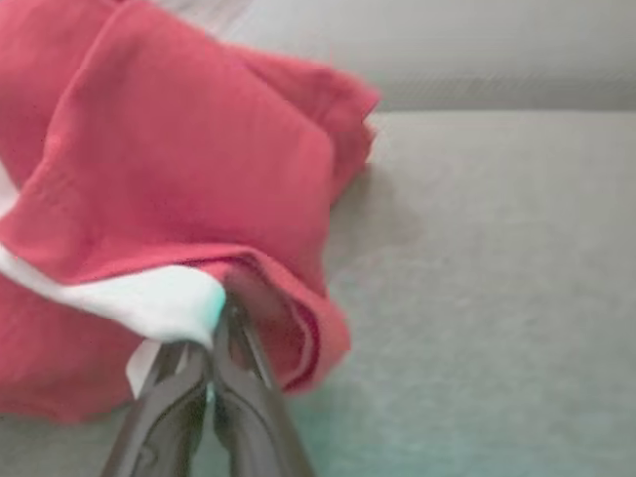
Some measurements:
[request] Work out how much farther the spot at (439, 250) lies from the camera than the spot at (239, 221) does. (in inches) Return JSON.
[reply] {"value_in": 3.3}
[request] what is distance of the spot at (432, 50) to the camera
(in inches) Return JSON.
[reply] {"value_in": 18.9}
[request] I want the one farther from the camera, the spot at (34, 361) or the spot at (482, 345). Return JSON.
[reply] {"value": "spot at (482, 345)"}
[request] Determine whether the spot at (438, 333) is located at a distance greater than 9.2in from the camera. Return JSON.
[reply] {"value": false}
[request] Work out how far the spot at (581, 129) is from the camera's viewpoint. (in inches) Return JSON.
[reply] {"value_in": 11.0}
[request] Measure the straight-line distance from the spot at (438, 333) to the spot at (482, 345). (in inches) Return JSON.
[reply] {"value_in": 0.5}
